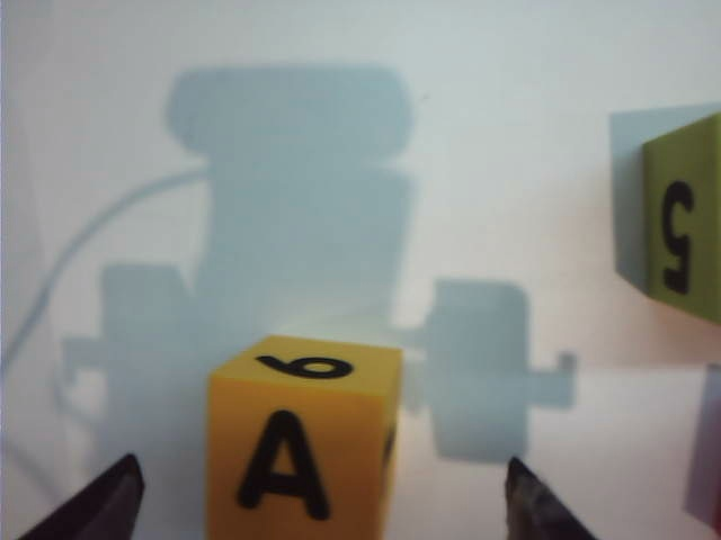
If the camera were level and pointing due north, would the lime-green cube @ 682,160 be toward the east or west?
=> east
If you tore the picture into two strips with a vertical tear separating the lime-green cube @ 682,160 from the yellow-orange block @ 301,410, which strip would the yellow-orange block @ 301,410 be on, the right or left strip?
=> left
